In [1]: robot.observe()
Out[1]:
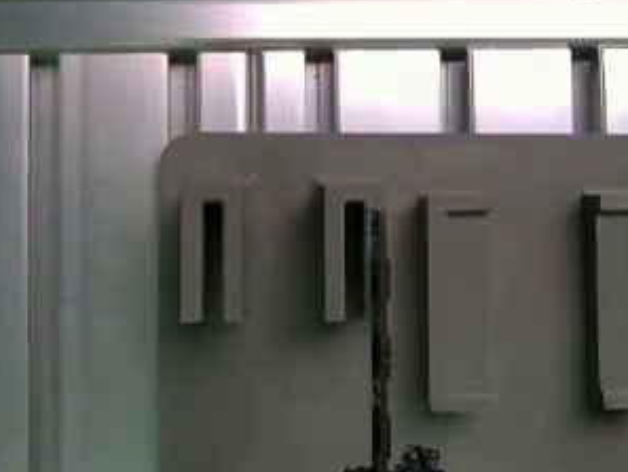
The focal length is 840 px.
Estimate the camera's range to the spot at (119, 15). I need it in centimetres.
23.6 centimetres, roughly.

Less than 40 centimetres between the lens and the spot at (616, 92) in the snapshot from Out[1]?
Yes.

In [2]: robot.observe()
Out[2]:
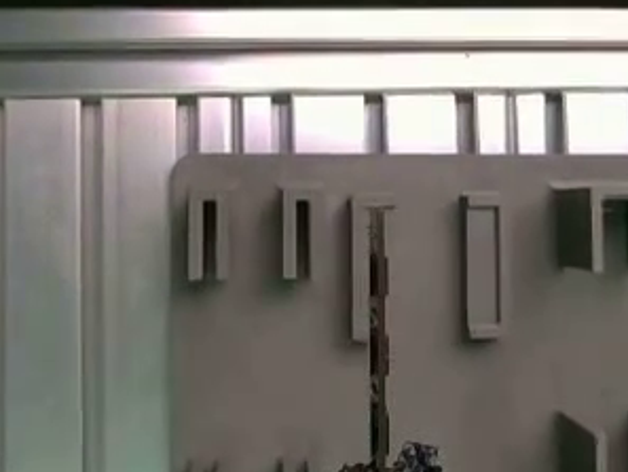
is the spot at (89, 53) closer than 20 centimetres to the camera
No.

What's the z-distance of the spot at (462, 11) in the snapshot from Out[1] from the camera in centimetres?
It's about 24.1 centimetres away.

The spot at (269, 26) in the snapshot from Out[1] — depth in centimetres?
Close to 23.9 centimetres.

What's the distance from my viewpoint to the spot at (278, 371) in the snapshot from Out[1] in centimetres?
Its depth is about 23.8 centimetres.

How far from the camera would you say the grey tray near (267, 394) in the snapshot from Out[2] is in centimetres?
I'd say 35.0 centimetres.

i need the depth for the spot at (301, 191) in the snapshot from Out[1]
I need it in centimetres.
Maybe 23.5 centimetres.

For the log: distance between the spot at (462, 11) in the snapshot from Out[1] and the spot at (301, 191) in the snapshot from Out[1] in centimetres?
Roughly 7.1 centimetres in a straight line.

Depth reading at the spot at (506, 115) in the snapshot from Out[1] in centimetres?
Maybe 24.3 centimetres.

